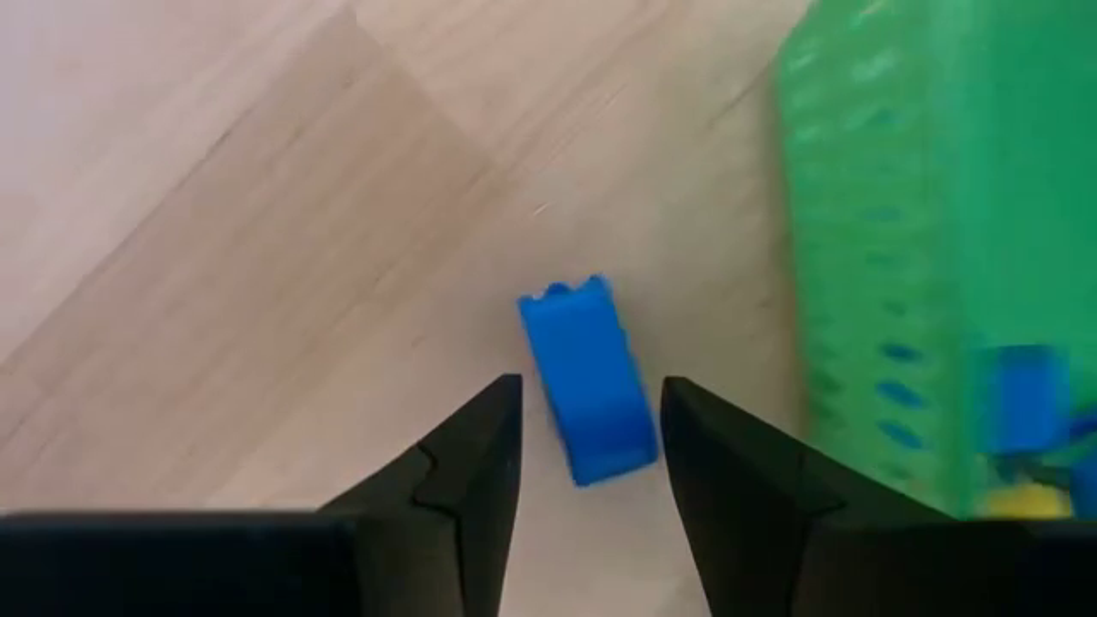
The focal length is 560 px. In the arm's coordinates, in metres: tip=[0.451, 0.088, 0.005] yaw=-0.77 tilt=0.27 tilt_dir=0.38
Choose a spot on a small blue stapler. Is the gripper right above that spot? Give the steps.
Small blue stapler: pixel (588, 384)
Spot straight below the gripper: (600, 404)
Gap right in the image ≈ -0.003 m
Gap up in the image ≈ 0.005 m
Image right, in the arm's axes = (cos(yaw), sin(yaw)) = (cos(-0.77), sin(-0.77)) = (0.718, -0.696)
Image up, in the arm's axes = (-sin(yaw), cos(yaw)) = (0.696, 0.718)
Move = gap right × image right + gap up × image up = -0.003 × (0.718, -0.696) + 0.005 × (0.696, 0.718) = (0.001, 0.006) m
Target = tip + move = (0.451, 0.088) + (0.001, 0.006) = (0.452, 0.094) m
Length of the move = √(0.001² + 0.006²) = 0.006 m
Lined up (within 0.02 m)? 0.006 < 0.02, so yes
